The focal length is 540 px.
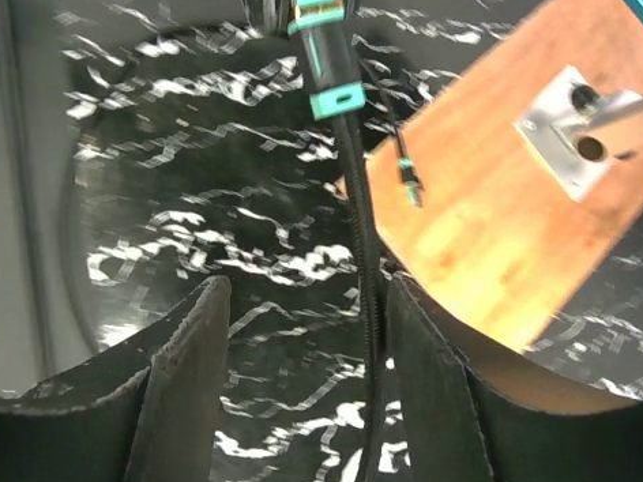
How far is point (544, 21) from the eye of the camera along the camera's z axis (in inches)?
20.72

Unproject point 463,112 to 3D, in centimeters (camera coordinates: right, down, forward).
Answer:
(13.1, -11.8, 48.7)

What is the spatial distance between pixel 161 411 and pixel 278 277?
1.154 ft

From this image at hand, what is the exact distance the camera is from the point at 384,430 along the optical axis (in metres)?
0.45

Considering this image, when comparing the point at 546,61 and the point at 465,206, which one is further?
the point at 546,61

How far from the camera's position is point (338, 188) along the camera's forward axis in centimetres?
45.7

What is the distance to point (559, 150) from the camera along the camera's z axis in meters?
0.51

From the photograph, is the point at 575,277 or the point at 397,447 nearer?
the point at 397,447

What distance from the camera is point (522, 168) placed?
499 mm

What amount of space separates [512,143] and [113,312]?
378 mm

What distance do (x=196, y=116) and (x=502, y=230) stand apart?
0.941 ft

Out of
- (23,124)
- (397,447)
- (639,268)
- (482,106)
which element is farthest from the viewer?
(639,268)

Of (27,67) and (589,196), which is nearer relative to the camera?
(27,67)

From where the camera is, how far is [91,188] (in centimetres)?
40.1

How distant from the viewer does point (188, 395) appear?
10.2cm

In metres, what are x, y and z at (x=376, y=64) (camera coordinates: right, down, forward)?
(0.050, -0.160, 0.479)

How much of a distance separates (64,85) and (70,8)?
0.06m

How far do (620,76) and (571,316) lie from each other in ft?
0.83

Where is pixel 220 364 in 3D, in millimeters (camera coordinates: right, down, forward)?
(-25, 31, 134)

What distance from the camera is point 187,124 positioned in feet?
1.40

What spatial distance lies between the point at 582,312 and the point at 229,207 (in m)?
0.35

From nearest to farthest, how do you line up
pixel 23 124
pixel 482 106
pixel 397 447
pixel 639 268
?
pixel 23 124
pixel 397 447
pixel 482 106
pixel 639 268

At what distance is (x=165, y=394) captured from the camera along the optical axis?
0.09 m
